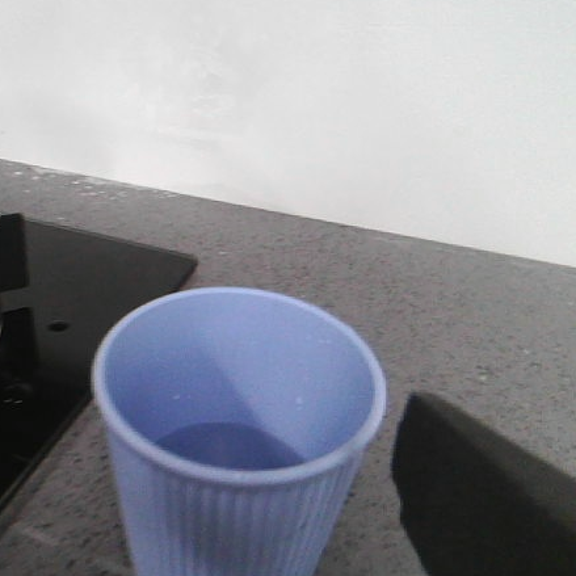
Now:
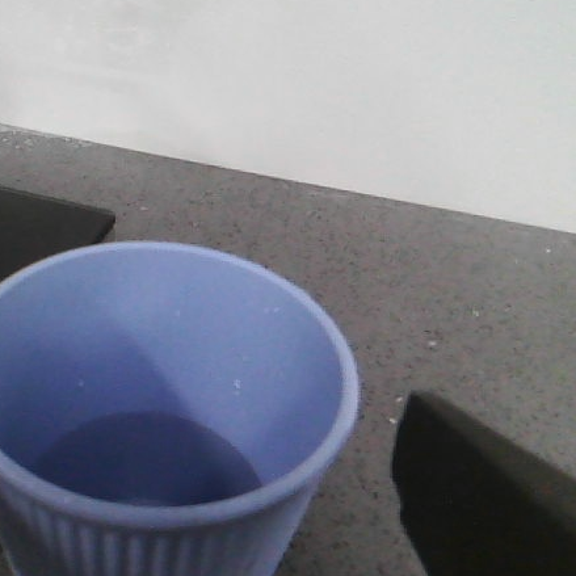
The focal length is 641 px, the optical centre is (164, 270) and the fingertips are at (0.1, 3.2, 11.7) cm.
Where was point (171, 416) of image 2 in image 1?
[246, 426]
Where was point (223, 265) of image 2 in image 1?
[288, 306]
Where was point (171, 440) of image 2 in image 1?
[246, 445]
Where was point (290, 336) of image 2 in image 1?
[338, 362]
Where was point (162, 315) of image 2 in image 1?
[239, 346]
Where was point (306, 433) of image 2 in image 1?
[348, 436]
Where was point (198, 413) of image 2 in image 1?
[268, 424]
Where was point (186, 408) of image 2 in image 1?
[259, 420]
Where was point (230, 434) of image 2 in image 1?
[292, 441]
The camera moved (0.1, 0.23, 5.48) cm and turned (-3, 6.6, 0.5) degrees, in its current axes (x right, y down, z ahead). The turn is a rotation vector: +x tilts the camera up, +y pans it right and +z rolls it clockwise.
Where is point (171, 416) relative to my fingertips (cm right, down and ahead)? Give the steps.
Same point in image 1: (246, 426)
Lens distortion: small
With the camera's turn undone = (246, 426) rotated by (3, -6.6, -0.5) degrees = (172, 389)
Disparity in y = 389 - 416 = -27 px
Pixels from centre = 389 - 270 = 119 px
Depth = (focal length × move down - pixels from centre × move ahead) / disparity = (641 × 0.23 - 119 × 5.48) / (-27) = (147.43 - 652.12) / (-27) = -504.69 / (-27) = 18.7 cm
Right of the camera = (x - centre x) × depth / focal length = (171 - 164) × 18.7 / 641 = 0.2 cm
Down from the camera = (y - centre y) × depth / focal length = (416 - 270) × 18.7 / 641 = 4.3 cm
Offset = (right, down, depth) - fingertips = (0.2, 4.3, 18.7) - (0.1, 3.2, 11.7) = (0.1, 1.1, 7.0) cm
If I closed now, would that point be between the fingertips? no
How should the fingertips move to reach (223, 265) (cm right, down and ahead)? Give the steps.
Same point in image 1: (288, 306)
Lens distortion: small, but the point shifts too little to triangulate reliably
Depth by eye ≈ 16.7 cm
Right of the camera = (x - centre x) × depth / focal length = (223 - 164) × 16.7 / 641 = 1.5 cm
Down from the camera = (y - centre y) × depth / focal length = (265 - 270) × 16.7 / 641 = -0.1 cm
Offset = (right, down, depth) - fingertips = (1.5, -0.1, 16.7) - (0.1, 3.2, 11.7) = (1.4, -3.3, 5.0) cm
If I closed now, would that point be between the fingertips? no
